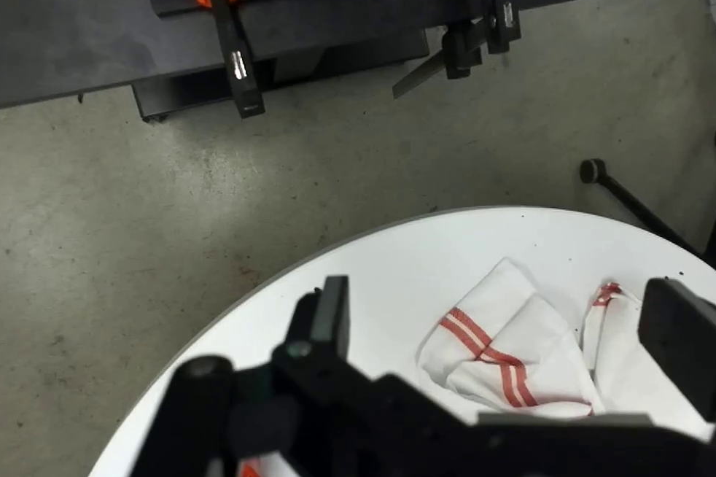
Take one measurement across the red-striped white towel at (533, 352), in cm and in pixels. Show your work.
Real size ≈ 11.0 cm
Edge pixels: (482, 403), (566, 321)
Size in the image = √((566 - 482)² + (403 - 321)²) = 117 px
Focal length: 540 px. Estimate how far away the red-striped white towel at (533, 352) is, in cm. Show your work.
Distance = focal length · real size / size in the image = 540 · 11.0 / 117 = 50.8 cm
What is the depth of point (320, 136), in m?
1.22
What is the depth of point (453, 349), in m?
0.52
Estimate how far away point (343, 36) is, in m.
0.43
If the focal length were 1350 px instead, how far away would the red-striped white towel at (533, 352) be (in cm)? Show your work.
Distance = focal length · real size / size in the image = 1350 · 11.0 / 117 = 126.9 cm
